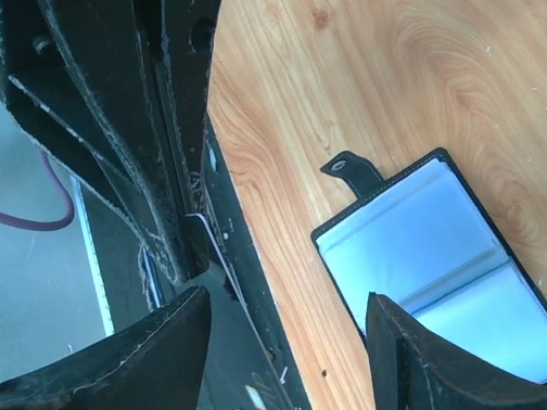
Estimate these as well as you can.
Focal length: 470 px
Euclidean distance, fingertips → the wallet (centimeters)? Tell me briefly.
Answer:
Straight-line range from the fingertips to the wallet: 14.9 centimetres.
